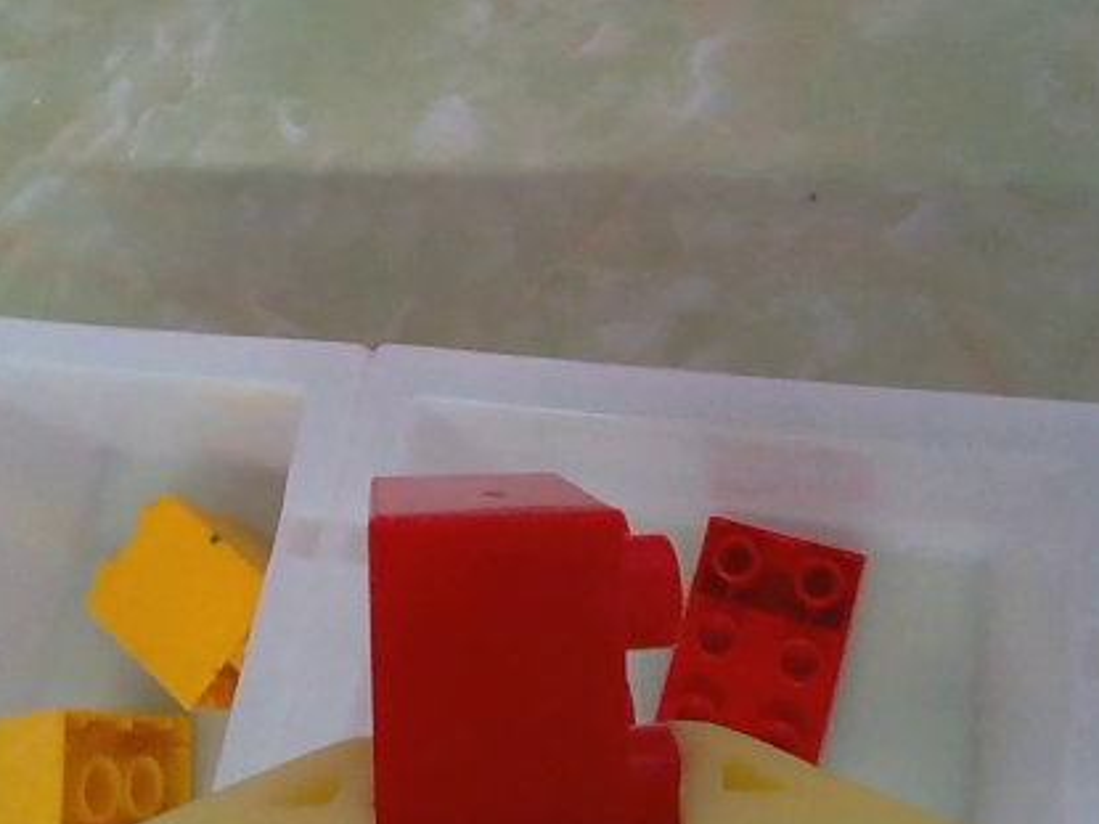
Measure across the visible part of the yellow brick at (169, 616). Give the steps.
Physical span ≈ 3.5 cm
Opposite edges: (153, 673), (198, 515)
Span in the image = √((198 − 153)² + (673 − 515)²) = 164 px
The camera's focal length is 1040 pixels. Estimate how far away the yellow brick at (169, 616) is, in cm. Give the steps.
Distance = focal length × physical span ÷ span in the image = 1040 × 3.5 ÷ 164 = 22.2 cm
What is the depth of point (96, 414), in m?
0.232
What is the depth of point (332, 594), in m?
0.169
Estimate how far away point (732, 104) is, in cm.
26.6
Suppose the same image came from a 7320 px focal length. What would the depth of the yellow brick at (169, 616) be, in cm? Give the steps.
Distance = focal length × physical span ÷ span in the image = 7320 × 3.5 ÷ 164 = 156.2 cm
